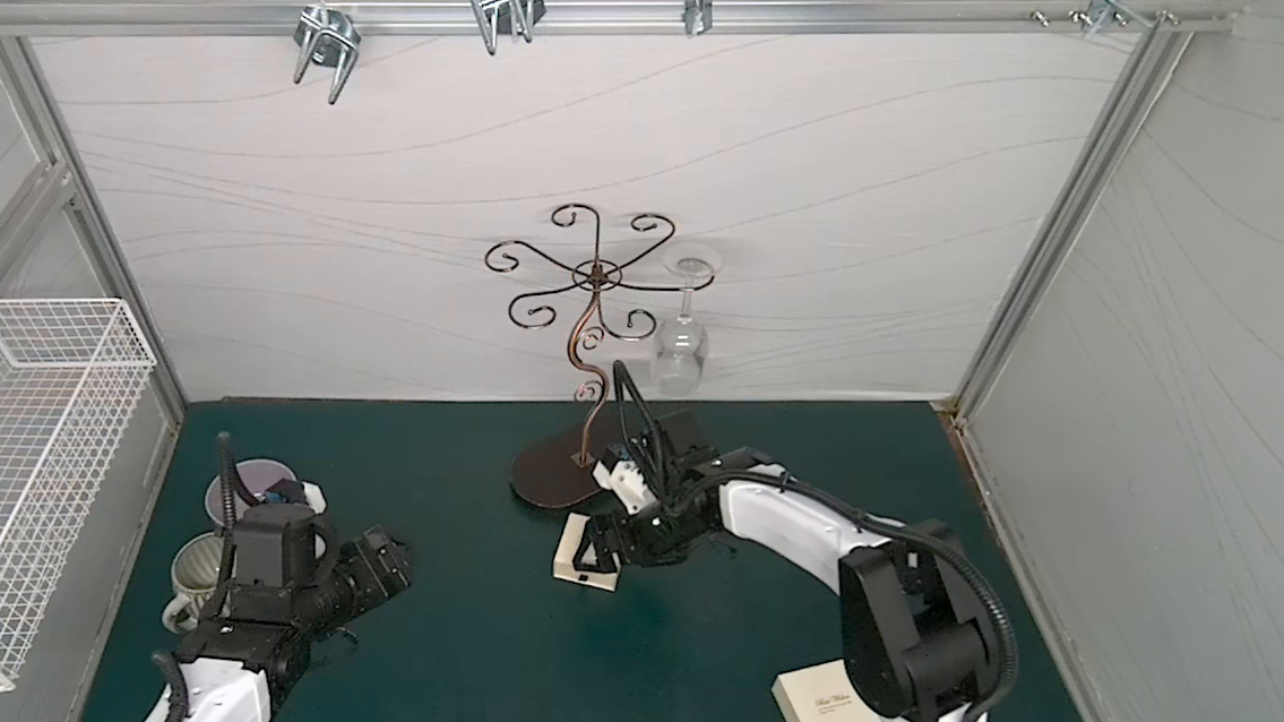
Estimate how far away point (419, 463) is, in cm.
110.4
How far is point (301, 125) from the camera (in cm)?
94.0
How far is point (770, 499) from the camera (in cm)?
72.8
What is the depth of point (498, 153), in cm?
96.7
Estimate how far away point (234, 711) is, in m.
0.552
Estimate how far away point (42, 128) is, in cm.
90.4
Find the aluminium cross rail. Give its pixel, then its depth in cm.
(567, 9), 80.9 cm
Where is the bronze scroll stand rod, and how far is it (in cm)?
(601, 401), 108.4 cm
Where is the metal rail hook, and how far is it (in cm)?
(698, 5), 80.8 cm
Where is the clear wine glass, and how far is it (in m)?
(681, 345), 0.983 m
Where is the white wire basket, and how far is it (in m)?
(27, 415), 0.783 m
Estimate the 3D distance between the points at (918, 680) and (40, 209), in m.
0.964
